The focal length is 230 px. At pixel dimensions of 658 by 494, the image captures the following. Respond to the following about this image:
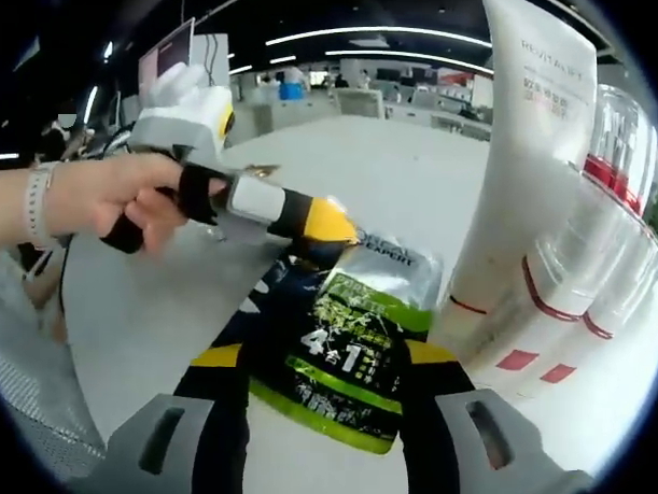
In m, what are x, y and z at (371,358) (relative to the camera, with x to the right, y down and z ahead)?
(0.024, 0.063, 0.116)

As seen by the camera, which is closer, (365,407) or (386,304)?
(365,407)

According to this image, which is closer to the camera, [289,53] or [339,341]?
[339,341]

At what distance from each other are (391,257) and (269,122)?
3.283 meters

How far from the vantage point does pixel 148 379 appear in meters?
0.094

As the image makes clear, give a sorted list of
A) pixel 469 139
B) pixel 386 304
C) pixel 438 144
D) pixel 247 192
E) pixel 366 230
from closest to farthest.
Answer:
pixel 247 192
pixel 386 304
pixel 366 230
pixel 438 144
pixel 469 139

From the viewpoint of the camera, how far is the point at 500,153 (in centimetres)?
6.4

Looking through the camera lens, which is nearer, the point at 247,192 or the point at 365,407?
the point at 365,407

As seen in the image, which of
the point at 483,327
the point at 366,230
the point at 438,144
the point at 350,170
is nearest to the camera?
the point at 483,327

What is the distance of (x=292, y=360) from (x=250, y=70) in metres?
5.528

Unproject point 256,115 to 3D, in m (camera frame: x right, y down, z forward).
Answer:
(-1.060, -1.957, 2.873)

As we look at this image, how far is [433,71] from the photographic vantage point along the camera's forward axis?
11.231ft

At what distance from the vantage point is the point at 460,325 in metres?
0.108

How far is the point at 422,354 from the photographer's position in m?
0.087

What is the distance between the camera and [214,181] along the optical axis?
4.58 inches

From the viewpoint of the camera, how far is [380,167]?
0.359 meters

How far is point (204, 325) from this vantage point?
133 mm

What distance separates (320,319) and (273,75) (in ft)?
16.492

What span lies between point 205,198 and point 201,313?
8.2 centimetres

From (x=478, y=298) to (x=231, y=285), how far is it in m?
0.165

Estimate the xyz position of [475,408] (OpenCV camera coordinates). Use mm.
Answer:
(46, 50, 47)

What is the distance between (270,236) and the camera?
0.211 m
